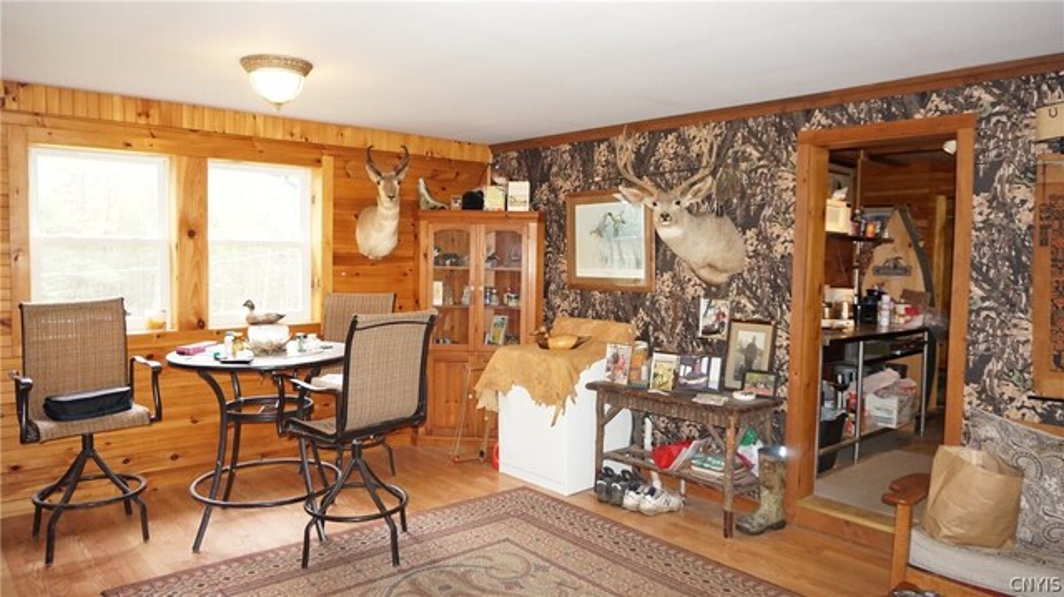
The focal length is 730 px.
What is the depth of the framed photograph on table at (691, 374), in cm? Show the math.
Endpoints: (694, 354), (694, 390)
Physical size ≈ 21.1 cm
Size in pixels = 390 − 354 = 36 px
Depth = focal length × physical size / size in pixels = 730 × 21.1 / 36 = 427.9 cm
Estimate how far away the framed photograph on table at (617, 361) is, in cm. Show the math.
Endpoints: (620, 343), (615, 383)
Physical size ≈ 24.8 cm
Size in pixels = √((620 − 615)² + (383 − 343)²) = 40 px
Depth = focal length × physical size / size in pixels = 730 × 24.8 / 40 = 452.6 cm
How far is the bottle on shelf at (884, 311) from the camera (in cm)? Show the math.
Endpoints: (885, 293), (884, 329)
Physical size ≈ 27.3 cm
Size in pixels = √((885 − 884)² + (329 − 293)²) = 36 px
Depth = focal length × physical size / size in pixels = 730 × 27.3 / 36 = 553.6 cm
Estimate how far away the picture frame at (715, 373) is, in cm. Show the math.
Endpoints: (716, 356), (713, 390)
Physical size ≈ 20.0 cm
Size in pixels = √((716 − 713)² + (390 − 356)²) = 34 px
Depth = focal length × physical size / size in pixels = 730 × 20.0 / 34 = 429.4 cm
